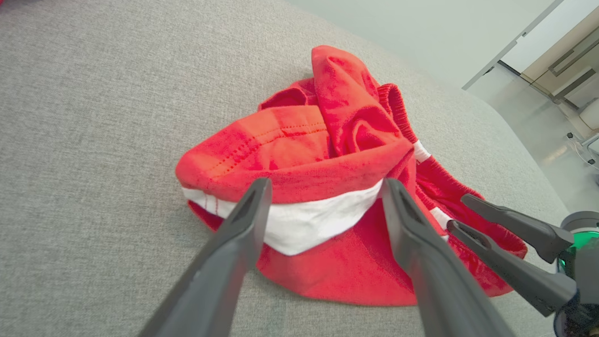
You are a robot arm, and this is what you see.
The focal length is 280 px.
The distance of the spot at <546, 211> from the garment at <318, 141> is about 16.9 in.
The actual distance between the spot at <427, 83> and the spot at <135, 146> is close to 17.0 in.
The distance from the camera to the garment at <318, 141> is 6.6 in.
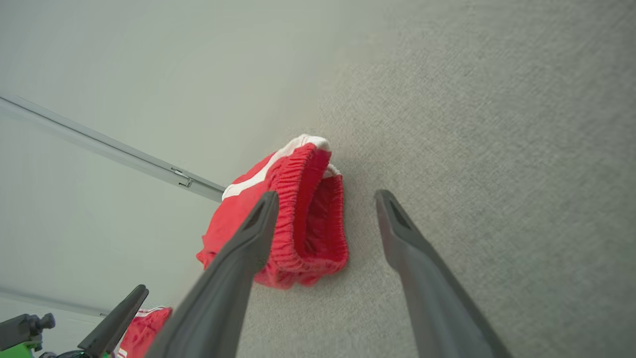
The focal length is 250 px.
The distance of the spot at <352, 278> from the spot at <234, 45> is about 25.2 in.
The actual distance between the spot at <310, 57> and the spot at <446, 166> is close to 23.6 in.
The distance from the camera to the spot at <352, 278> is 6.3 in.
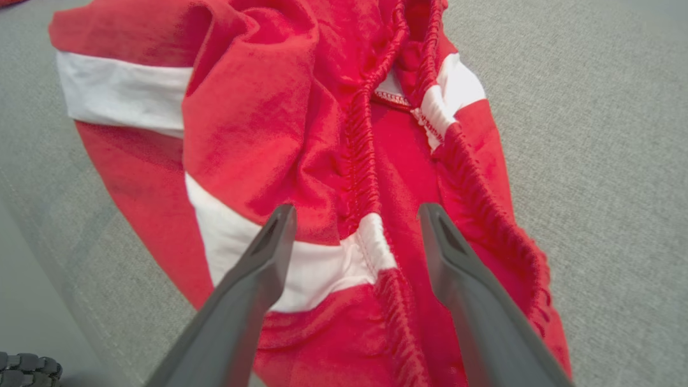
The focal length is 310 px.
The distance of the garment at <269, 106> from the spot at <685, 310> is about 6.9 in.
The actual distance between the spot at <576, 209> and the spot at <614, 152> is close to 1.8 in.
The distance from the camera to the garment at <269, 106> is 4.5 in.
